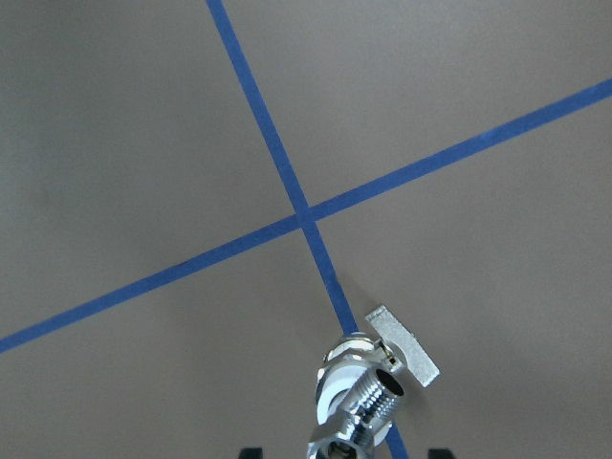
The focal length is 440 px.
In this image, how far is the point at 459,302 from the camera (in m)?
0.283

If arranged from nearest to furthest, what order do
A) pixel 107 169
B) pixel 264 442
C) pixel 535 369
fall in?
pixel 535 369 → pixel 264 442 → pixel 107 169

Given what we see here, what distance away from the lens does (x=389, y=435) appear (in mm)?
289

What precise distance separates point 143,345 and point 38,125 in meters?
0.185

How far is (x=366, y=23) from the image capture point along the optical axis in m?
0.294

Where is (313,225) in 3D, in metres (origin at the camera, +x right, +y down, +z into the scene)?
(0.005, -0.002, 0.299)

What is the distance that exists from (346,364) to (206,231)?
5.93 inches

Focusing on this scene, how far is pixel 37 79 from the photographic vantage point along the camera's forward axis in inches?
13.20

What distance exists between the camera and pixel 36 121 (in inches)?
13.19

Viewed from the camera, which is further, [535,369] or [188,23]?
[188,23]

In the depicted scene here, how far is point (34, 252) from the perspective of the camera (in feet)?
1.098

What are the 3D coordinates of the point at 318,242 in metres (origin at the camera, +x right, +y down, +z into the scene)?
(0.009, 0.010, 0.298)

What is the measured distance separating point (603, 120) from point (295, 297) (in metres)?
0.223

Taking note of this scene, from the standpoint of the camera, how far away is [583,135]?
0.889 feet

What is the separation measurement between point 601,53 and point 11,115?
1.362ft

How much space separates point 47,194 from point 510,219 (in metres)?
0.329

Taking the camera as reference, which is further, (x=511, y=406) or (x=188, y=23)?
(x=188, y=23)

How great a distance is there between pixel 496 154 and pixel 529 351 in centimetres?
12.5

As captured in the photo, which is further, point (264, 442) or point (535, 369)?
point (264, 442)

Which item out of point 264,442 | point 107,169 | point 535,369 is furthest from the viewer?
point 107,169

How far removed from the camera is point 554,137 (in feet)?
0.899

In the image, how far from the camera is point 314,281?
0.979 feet

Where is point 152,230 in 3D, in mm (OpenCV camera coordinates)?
(-111, 2, 319)
